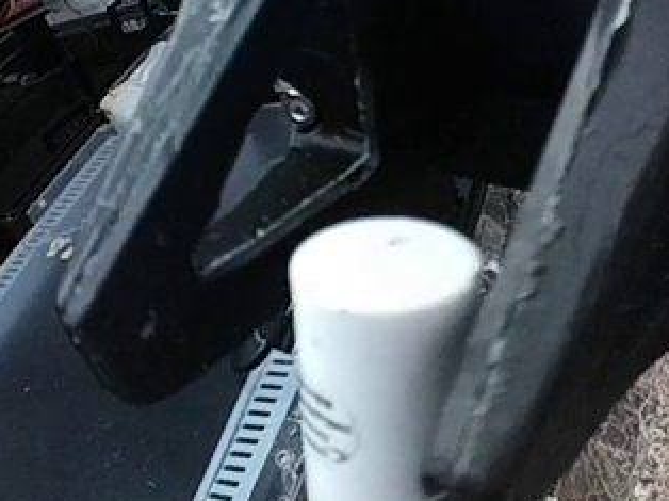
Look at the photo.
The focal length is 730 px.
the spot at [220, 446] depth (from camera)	0.471 m
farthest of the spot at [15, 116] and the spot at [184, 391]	The spot at [15, 116]
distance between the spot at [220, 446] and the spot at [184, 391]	0.064 m
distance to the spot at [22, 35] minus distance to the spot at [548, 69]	3.255 m
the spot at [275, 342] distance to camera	0.531 m
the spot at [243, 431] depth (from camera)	0.475 m
